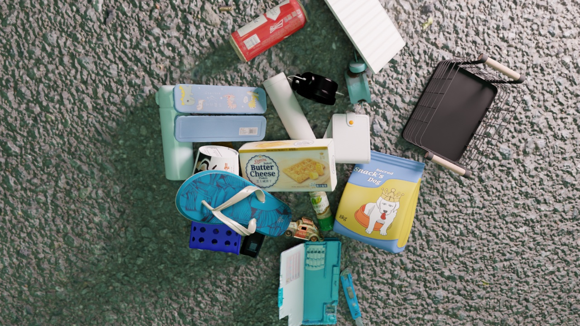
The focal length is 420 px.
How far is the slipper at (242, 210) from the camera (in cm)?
87.7
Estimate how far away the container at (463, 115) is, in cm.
92.9
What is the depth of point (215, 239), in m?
0.928
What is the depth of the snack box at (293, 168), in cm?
92.5
